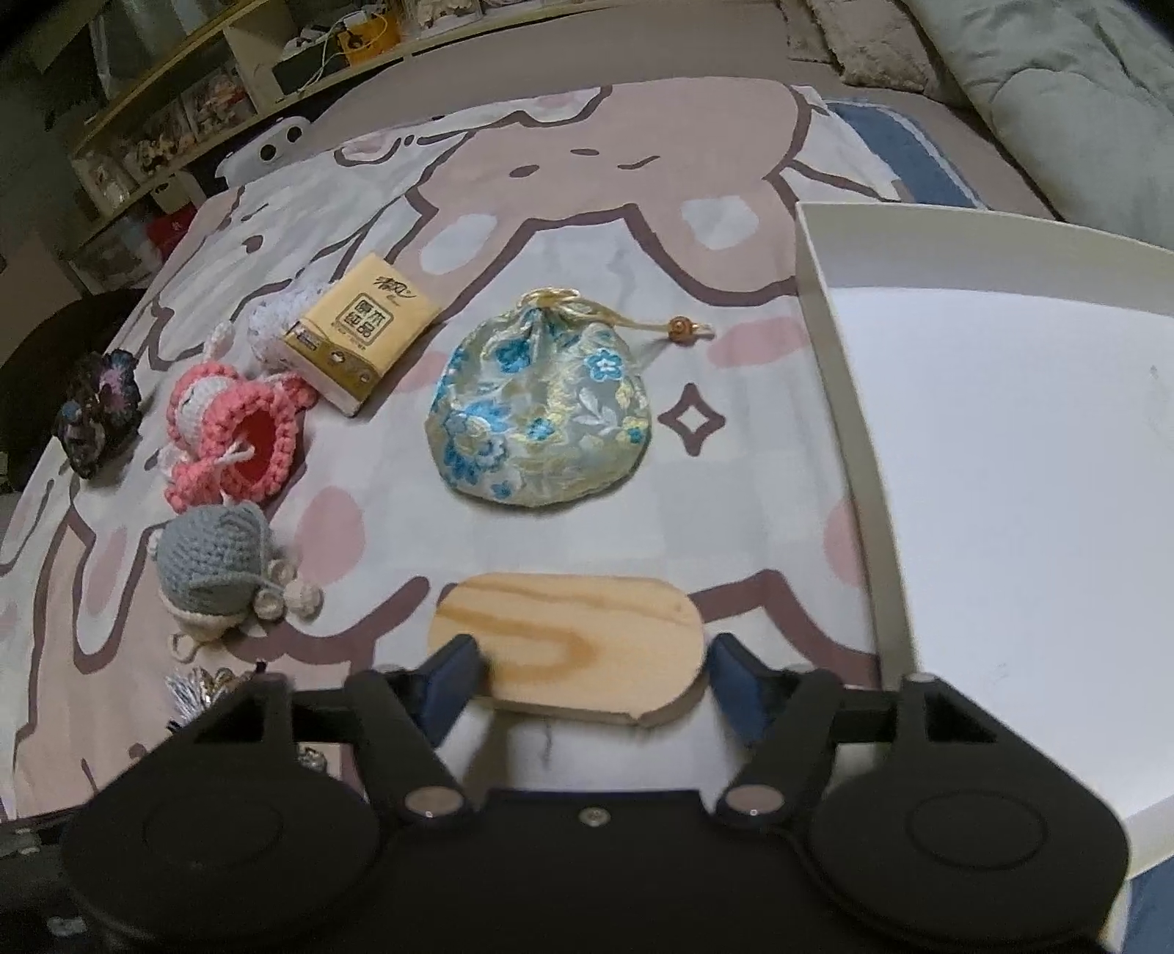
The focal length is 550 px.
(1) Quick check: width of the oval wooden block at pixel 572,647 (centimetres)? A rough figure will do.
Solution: 4 centimetres.
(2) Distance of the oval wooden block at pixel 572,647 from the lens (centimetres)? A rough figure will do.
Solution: 15 centimetres.
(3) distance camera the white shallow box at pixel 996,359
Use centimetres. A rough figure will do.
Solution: 20 centimetres.
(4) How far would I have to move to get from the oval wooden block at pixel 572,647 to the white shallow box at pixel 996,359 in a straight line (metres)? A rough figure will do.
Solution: 0.23 metres.
